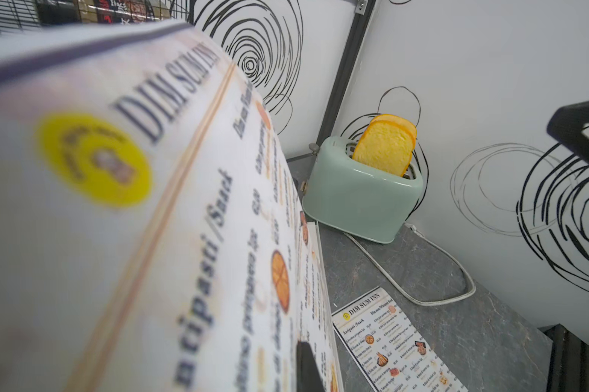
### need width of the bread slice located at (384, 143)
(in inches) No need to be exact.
The bread slice located at (384, 143) is roughly 4in across.

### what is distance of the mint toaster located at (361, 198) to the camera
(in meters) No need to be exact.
Relative to the camera, the mint toaster located at (361, 198) sits at a depth of 0.52m.

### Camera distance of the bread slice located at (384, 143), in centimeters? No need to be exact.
Along the camera's viewing axis, the bread slice located at (384, 143) is 49cm out.

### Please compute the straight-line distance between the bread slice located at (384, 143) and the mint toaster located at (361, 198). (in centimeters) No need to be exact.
The mint toaster located at (361, 198) lies at a distance from the bread slice located at (384, 143) of about 11cm.

